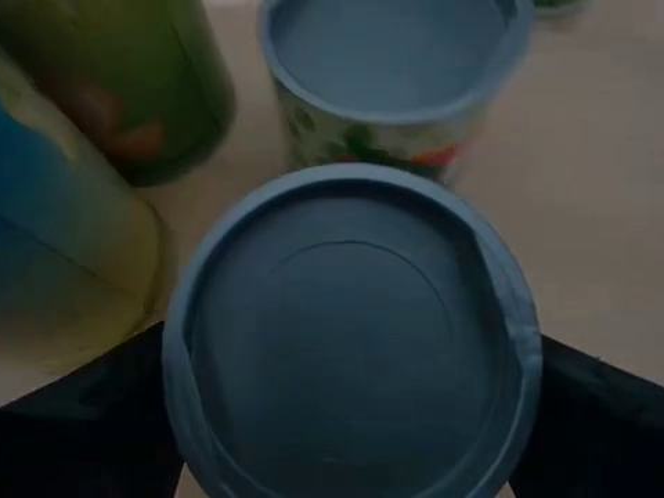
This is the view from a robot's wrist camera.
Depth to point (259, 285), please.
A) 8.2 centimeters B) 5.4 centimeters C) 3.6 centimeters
A
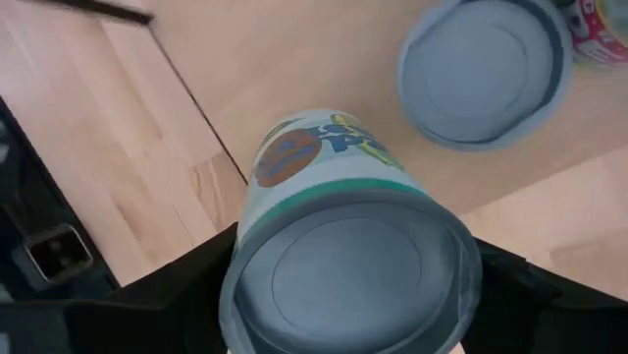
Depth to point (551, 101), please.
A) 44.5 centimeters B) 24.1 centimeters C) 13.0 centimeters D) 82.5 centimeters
C
